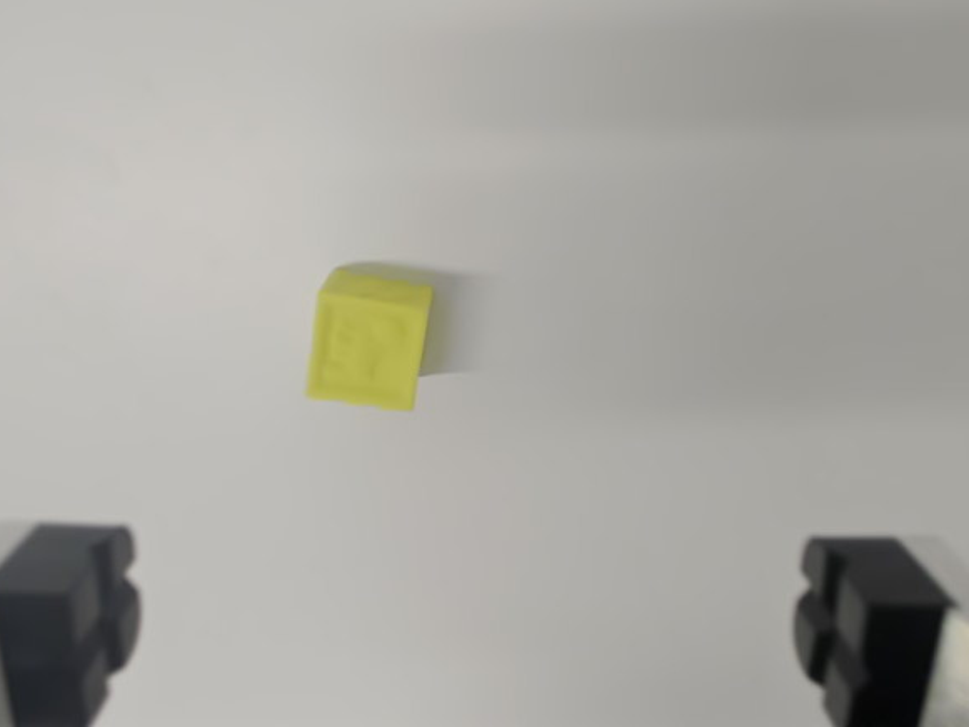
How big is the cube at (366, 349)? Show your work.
Actual size ≈ 6.9 cm
Edges: (357, 404), (378, 277)
Size in pixels = √((378 - 357)² + (404 - 277)²) = 129 px
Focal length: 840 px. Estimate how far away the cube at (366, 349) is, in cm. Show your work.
Depth = focal length · actual size / size in pixels = 840 · 6.9 / 129 = 44.9 cm
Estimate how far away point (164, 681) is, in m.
0.513
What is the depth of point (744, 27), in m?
0.423
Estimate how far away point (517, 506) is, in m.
0.487
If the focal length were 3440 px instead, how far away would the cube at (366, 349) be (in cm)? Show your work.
Depth = focal length · actual size / size in pixels = 3440 · 6.9 / 129 = 184.0 cm
